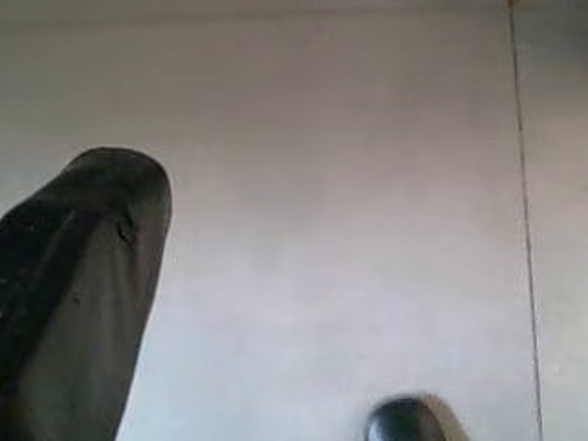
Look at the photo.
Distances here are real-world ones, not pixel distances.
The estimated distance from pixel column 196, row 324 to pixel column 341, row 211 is 15.8 centimetres.
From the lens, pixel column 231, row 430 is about 65.6 centimetres away.
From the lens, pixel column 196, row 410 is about 65.8 centimetres away.
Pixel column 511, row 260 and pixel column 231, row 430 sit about 28.1 centimetres from each other.
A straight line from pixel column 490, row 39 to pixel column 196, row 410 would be 41.8 centimetres long.
